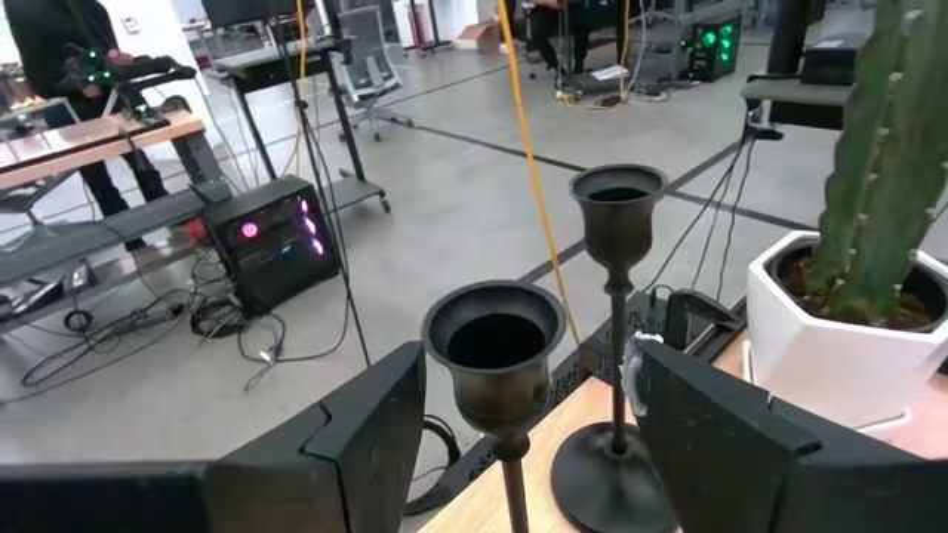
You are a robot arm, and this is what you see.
Query: Am I to the right of the black candle holder @ (611, 496), meaning I should slide left? (yes/no)
Result: No.
Query: How deep is the black candle holder @ (611, 496) relative to the fingertips, in the gripper's pointing direction?
Result: 80 millimetres.
Query: how about the black candle holder @ (611, 496), up or down from the gripper axis in the gripper cam?
Result: Down.
